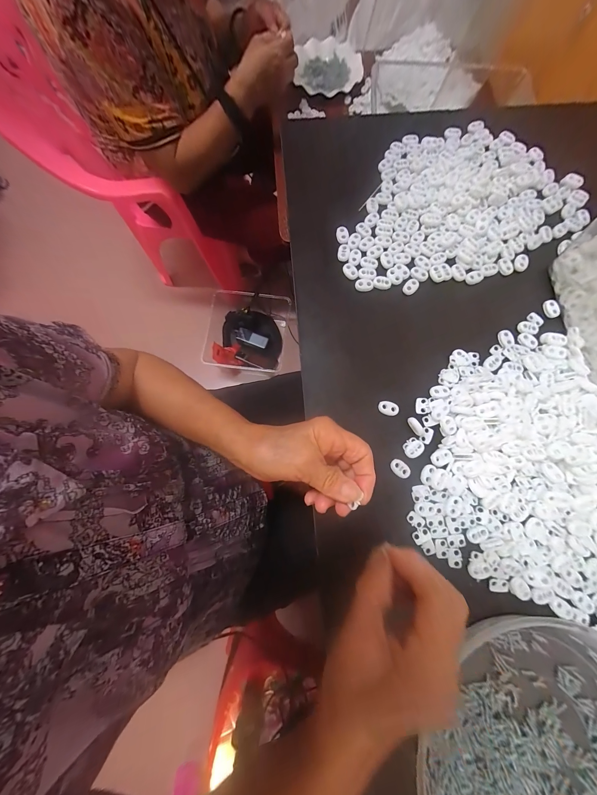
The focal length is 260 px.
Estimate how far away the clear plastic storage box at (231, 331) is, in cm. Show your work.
Edges: (204, 345), (297, 344)
True size ≈ 37.3 cm
Size in pixels = √((297 − 204)² + (345 − 344)²) = 93 px
Depth = focal length × true size / size in pixels = 260 × 37.3 / 93 = 104.3 cm
